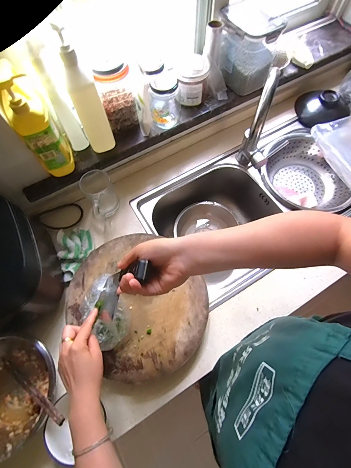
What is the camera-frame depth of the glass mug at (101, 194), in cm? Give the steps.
Opposite edges: (89, 171), (111, 216)
Real span across the line of sight ≈ 14.2 cm
Apparent span = sqrt((111 - 89)^2 + (216 - 171)^2) = 50 px
Focal length ≈ 240 px
Depth = focal length * real span / apparent span = 240 * 14.2 / 50 = 68.2 cm
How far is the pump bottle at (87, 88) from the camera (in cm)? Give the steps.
Opposite edges: (56, 24), (106, 152)
Real span across the line of sight ≈ 33.0 cm
Apparent span = sqrt((106 - 56)^2 + (152 - 24)^2) = 137 px
Depth = focal length * real span / apparent span = 240 * 33.0 / 137 = 57.8 cm
